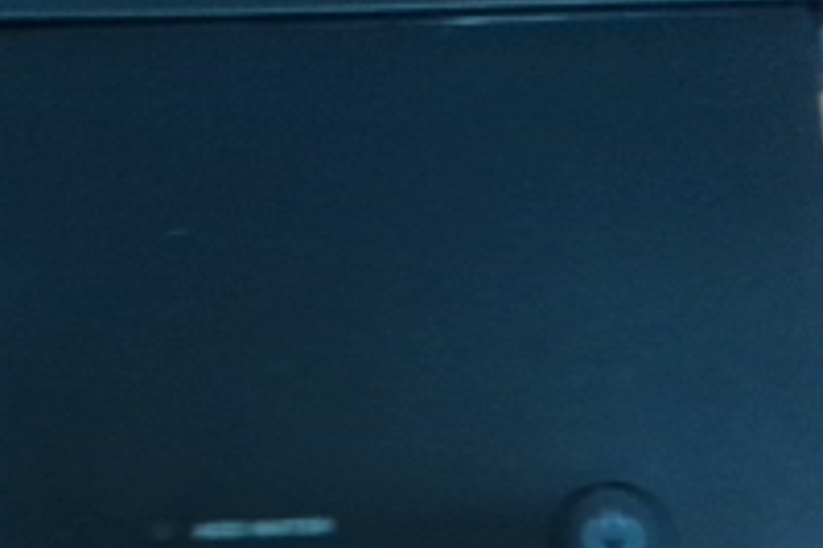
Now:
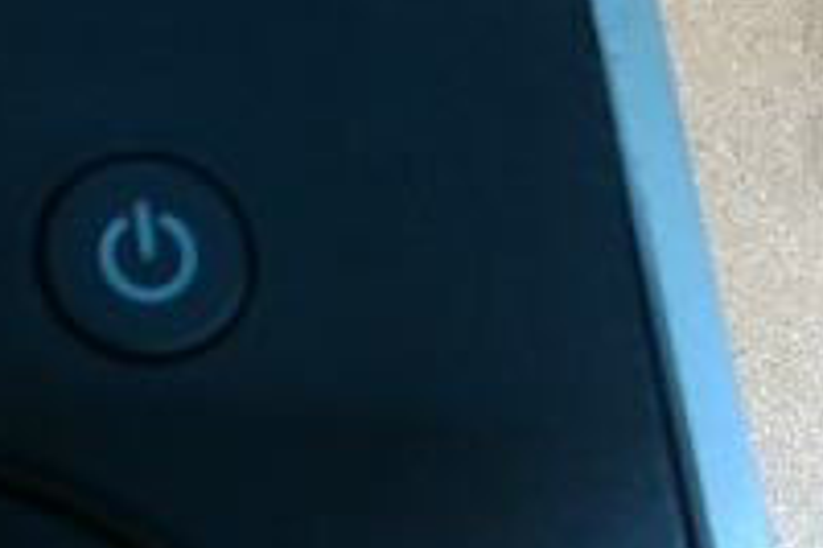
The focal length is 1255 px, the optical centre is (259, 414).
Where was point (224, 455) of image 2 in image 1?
out of view
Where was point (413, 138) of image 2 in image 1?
[756, 477]
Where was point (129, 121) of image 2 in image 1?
[602, 466]
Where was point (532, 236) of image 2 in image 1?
out of view
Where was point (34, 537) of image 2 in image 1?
out of view
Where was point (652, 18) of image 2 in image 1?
out of view
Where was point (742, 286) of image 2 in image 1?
out of view
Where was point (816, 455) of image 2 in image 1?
out of view
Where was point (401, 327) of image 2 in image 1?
out of view
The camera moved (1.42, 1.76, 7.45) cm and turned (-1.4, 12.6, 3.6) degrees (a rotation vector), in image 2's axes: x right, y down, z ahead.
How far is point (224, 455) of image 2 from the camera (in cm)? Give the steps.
Same point in image 1: out of view, so can't triangulate
Estimated depth ~ 7.0 cm
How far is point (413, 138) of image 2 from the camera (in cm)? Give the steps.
Same point in image 1: (756, 477)
Lens distortion: small
With the camera's turn undone = (756, 477) rotated by (1.4, -12.6, -3.6) degrees = (460, 422)
Parallax in y = 422 - 138 = 284 px
Pixels from centre = 422 - 414 = 8 px
Depth = (focal length * move down - pixels from centre * move ahead) / parallax = (1255 * 1.76 - 8 * 7.45) / 284 = (2208.8 - 59.6) / 284 = 2149.2 / 284 = 7.6 cm
